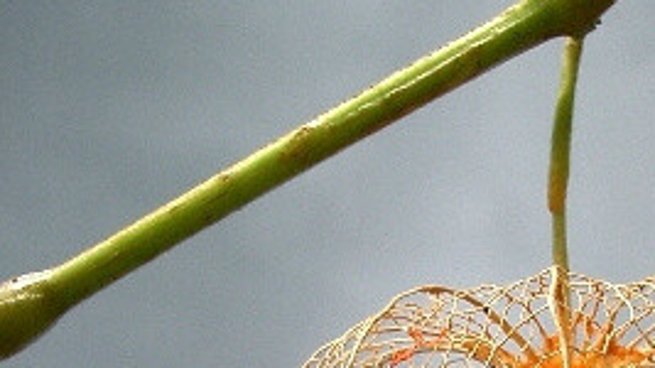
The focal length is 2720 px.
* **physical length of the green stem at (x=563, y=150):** 0.013 m
